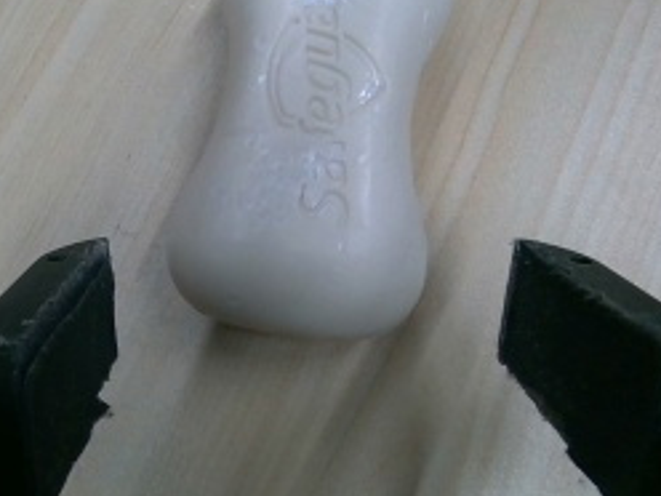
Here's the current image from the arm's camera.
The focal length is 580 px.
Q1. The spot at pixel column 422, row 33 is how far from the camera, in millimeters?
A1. Approximately 121 millimeters.

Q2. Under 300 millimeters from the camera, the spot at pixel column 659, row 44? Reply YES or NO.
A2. YES.

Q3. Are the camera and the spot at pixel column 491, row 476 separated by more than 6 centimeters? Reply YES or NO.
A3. YES.

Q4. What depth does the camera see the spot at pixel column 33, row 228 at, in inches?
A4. Approximately 5.3 inches.

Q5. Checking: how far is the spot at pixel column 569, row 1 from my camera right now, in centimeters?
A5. Approximately 15.0 centimeters.

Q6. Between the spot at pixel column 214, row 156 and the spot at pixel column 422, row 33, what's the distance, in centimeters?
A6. Approximately 5.0 centimeters.

